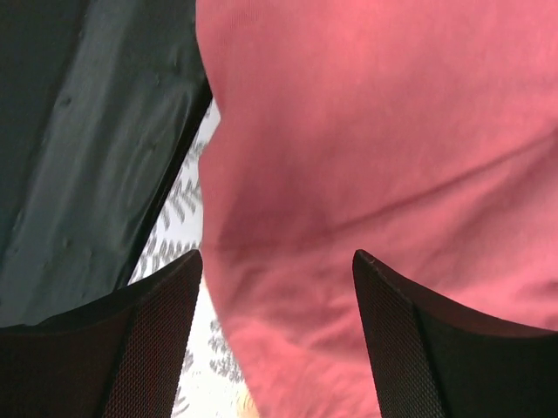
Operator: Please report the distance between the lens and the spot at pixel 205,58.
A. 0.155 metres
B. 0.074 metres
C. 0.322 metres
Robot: A
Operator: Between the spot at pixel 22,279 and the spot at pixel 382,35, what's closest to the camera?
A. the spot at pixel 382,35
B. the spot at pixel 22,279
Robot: A
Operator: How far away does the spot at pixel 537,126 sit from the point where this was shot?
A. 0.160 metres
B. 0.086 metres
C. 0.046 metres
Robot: A
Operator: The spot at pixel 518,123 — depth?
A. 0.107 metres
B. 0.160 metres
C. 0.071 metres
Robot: B
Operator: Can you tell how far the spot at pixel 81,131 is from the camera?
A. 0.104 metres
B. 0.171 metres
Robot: B
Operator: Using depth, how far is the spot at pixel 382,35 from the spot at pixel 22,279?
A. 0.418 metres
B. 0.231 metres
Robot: B
